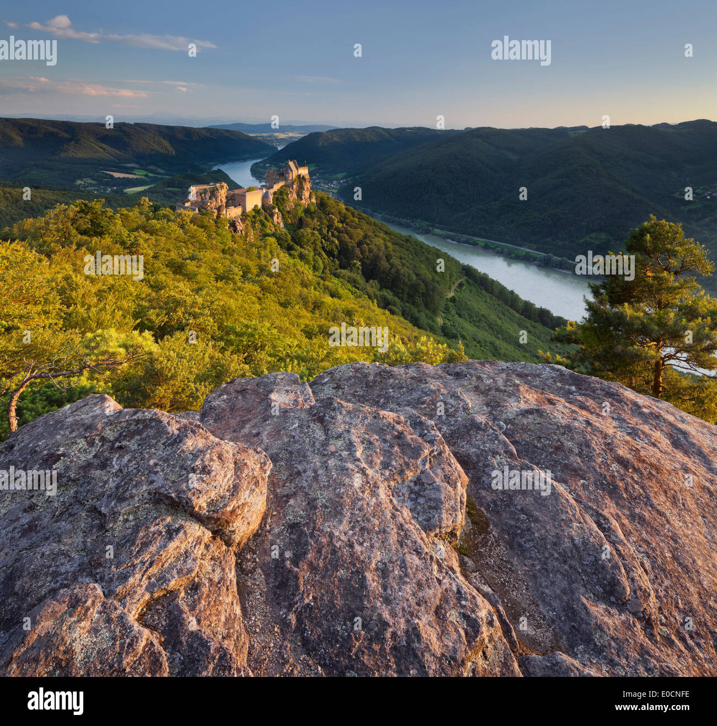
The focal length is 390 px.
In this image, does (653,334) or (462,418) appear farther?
(653,334)

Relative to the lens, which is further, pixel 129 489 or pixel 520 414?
pixel 520 414

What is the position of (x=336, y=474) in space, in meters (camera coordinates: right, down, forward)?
(-0.29, 1.49, 5.21)

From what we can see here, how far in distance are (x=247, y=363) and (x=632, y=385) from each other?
1782cm

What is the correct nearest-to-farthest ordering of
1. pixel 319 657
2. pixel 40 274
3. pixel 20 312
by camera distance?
pixel 319 657
pixel 20 312
pixel 40 274

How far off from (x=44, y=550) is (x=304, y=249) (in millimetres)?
66344

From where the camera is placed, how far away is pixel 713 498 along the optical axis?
6.23m

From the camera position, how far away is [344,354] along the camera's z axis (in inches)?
809

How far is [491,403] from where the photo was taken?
8.04 meters

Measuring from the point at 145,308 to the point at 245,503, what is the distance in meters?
17.8

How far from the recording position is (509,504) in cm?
558

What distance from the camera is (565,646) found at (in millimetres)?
4125

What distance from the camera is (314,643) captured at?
3766 millimetres

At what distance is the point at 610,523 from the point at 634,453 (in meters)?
1.78

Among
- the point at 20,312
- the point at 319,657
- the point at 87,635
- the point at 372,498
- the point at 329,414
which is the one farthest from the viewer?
the point at 20,312

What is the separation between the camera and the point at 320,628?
386 cm

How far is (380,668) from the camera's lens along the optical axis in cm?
359

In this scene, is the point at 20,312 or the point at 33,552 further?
the point at 20,312

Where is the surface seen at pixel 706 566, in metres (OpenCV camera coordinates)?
(4.60, 2.69, 5.16)

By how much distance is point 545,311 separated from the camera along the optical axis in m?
78.2

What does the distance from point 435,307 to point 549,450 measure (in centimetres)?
6644

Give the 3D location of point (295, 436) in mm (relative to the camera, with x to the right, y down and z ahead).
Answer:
(-975, 1141, 6031)

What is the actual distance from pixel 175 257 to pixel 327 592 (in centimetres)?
3207
